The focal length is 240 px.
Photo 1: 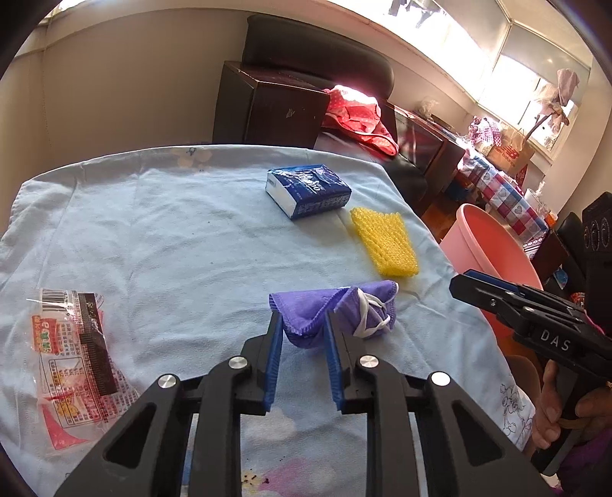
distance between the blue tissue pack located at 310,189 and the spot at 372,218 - 7.1cm
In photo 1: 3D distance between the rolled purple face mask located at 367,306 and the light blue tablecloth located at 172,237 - 15.4cm
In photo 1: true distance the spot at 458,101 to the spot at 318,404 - 238.8cm
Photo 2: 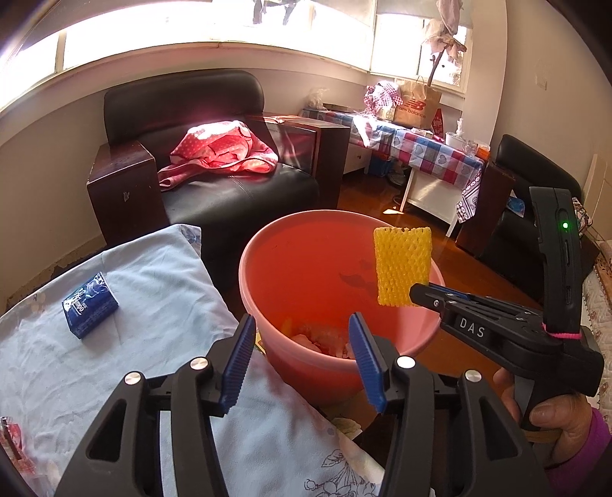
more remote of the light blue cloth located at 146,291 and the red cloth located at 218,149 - the red cloth
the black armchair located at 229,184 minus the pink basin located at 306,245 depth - 39.4cm
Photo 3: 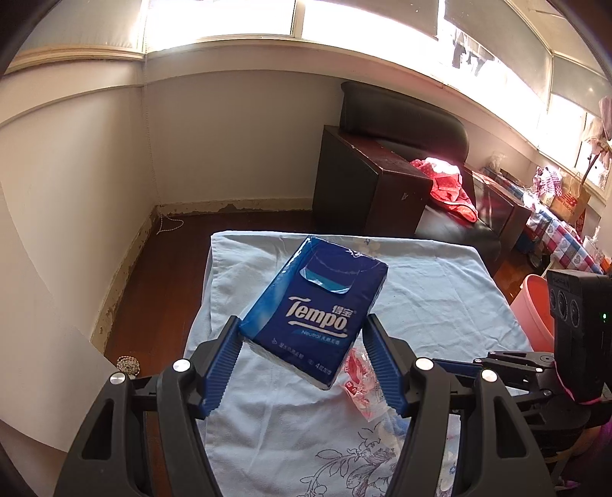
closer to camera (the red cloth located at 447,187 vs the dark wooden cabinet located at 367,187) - the dark wooden cabinet
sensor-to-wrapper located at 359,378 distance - 21.3cm
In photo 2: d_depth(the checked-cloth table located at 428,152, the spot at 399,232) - 88.6cm
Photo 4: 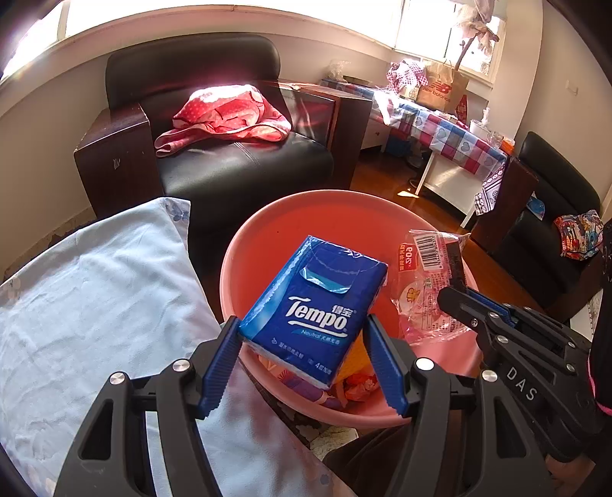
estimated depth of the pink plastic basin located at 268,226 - 21.8cm
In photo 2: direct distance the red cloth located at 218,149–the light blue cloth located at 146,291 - 73.2cm
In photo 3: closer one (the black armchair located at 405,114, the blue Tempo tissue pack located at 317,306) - the blue Tempo tissue pack
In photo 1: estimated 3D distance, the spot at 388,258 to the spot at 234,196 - 15.7cm
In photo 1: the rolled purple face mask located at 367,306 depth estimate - 13.3cm
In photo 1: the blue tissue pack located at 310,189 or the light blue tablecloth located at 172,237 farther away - the blue tissue pack
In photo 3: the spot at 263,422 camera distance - 17.8cm
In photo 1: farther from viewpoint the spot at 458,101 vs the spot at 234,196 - the spot at 458,101
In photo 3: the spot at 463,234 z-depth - 77.6cm
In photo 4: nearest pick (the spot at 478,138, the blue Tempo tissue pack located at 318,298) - the blue Tempo tissue pack located at 318,298
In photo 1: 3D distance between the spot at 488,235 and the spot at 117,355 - 53.8cm
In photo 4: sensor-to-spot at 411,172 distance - 158.5cm
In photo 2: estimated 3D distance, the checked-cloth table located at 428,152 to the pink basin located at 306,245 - 120.2cm
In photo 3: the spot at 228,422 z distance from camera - 16.9cm
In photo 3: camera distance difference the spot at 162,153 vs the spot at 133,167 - 14.2cm
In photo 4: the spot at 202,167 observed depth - 56.4cm
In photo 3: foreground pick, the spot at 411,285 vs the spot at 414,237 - the spot at 411,285
